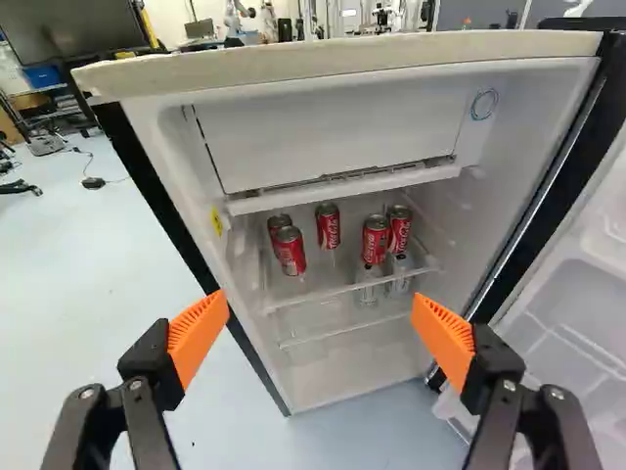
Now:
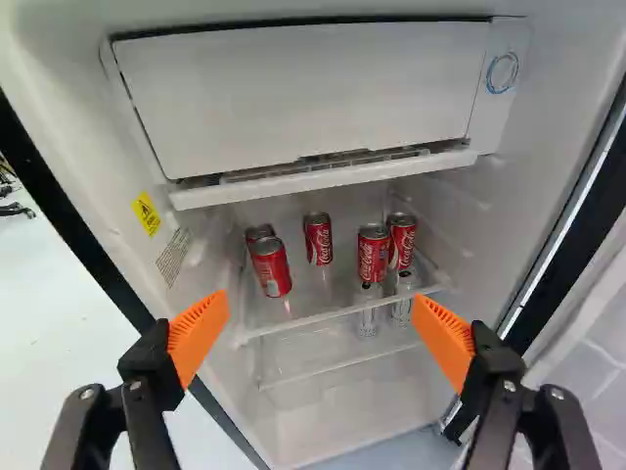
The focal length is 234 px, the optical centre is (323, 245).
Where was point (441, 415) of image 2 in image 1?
[426, 370]
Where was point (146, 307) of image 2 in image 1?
[217, 286]
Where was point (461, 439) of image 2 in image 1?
[441, 389]
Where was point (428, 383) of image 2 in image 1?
[417, 345]
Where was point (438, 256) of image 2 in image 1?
[429, 242]
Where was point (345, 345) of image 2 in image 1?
[349, 313]
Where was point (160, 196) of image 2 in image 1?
[220, 205]
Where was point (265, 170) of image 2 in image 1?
[296, 184]
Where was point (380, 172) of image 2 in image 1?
[384, 185]
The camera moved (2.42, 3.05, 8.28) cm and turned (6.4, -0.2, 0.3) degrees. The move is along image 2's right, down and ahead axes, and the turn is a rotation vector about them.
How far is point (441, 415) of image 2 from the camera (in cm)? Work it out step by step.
Same point in image 1: (426, 370)
Lens distortion: small
With the camera's turn undone = (426, 370) rotated by (-6.4, 0.2, -0.3) degrees = (435, 406)
Disparity in y = 406 - 415 = -9 px, too small to triangulate
Estimated depth ≈ 56.3 cm
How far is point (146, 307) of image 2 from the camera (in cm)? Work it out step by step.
Same point in image 1: (217, 286)
Lens distortion: small
With the camera's turn undone = (217, 286) rotated by (-6.4, 0.2, -0.3) degrees = (215, 314)
Disparity in x = 215 - 146 = 69 px
Pixels from centre = 215 - 323 = -108 px
Depth = (focal length × move right - pixels from centre × move ahead) / disparity = (234 × 2.42 - (-108) × 8.28) / 69 = (566.28 - (-894.24)) / 69 = 1460.52 / 69 = 21.2 cm
